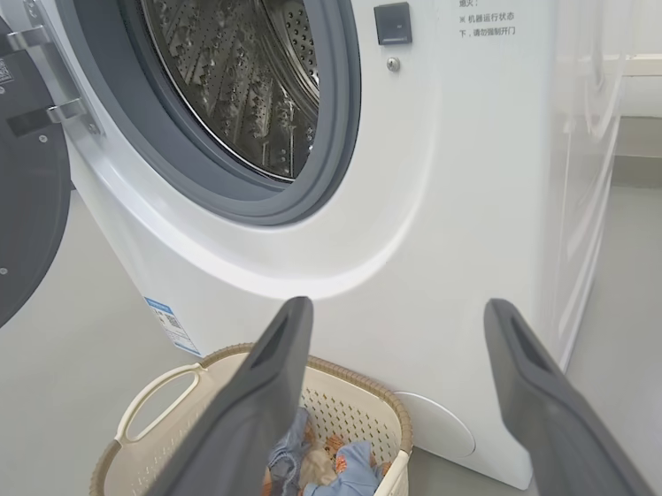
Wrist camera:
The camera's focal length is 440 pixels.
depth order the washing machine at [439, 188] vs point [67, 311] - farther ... point [67, 311]
